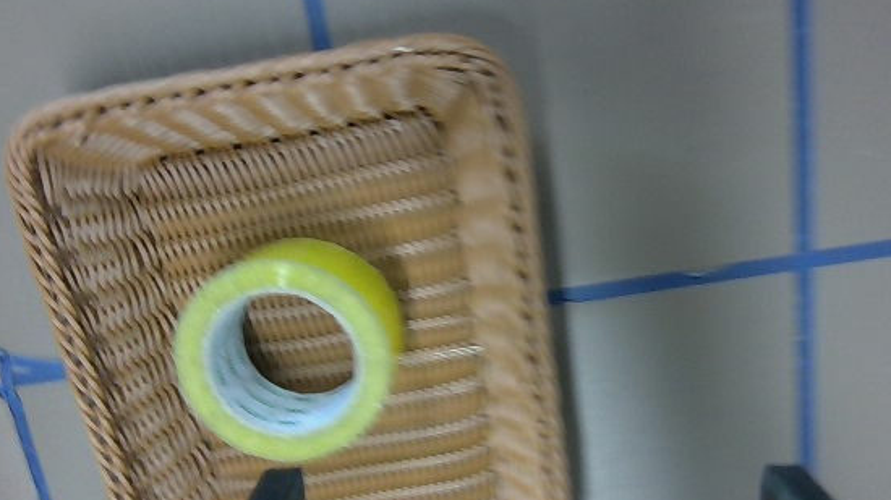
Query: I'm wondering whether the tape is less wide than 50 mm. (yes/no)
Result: No
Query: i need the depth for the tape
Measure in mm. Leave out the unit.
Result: 407
